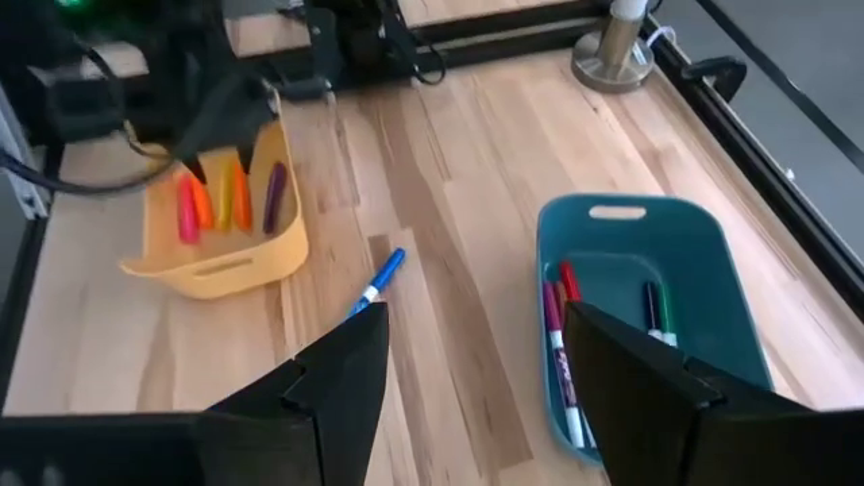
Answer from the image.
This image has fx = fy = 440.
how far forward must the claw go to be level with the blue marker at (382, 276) Still 27.0 cm.
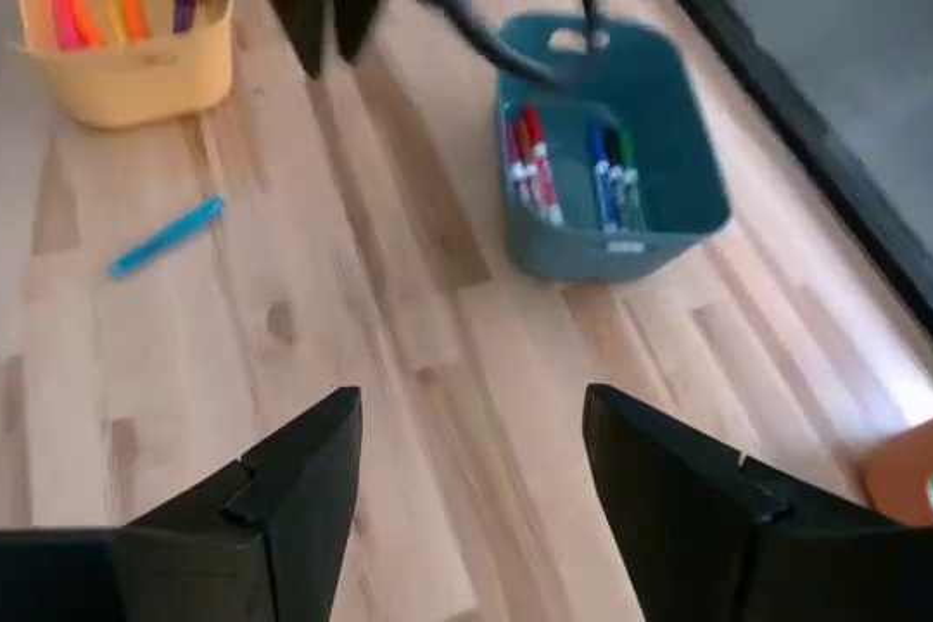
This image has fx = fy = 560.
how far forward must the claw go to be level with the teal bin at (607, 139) Still 40.2 cm.
